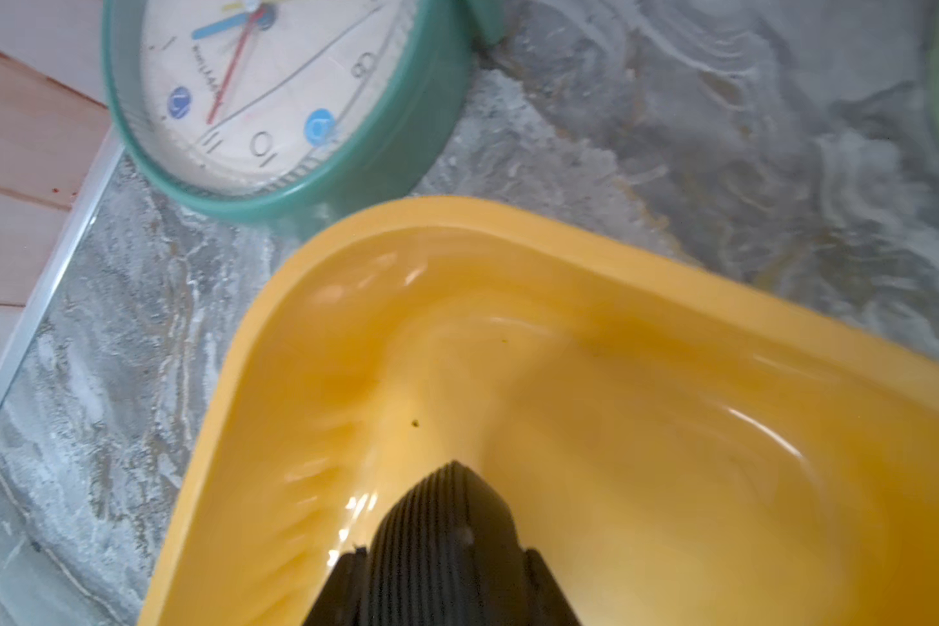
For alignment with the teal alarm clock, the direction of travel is left.
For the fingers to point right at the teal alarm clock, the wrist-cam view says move up.
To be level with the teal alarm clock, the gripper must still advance 0.088 m.
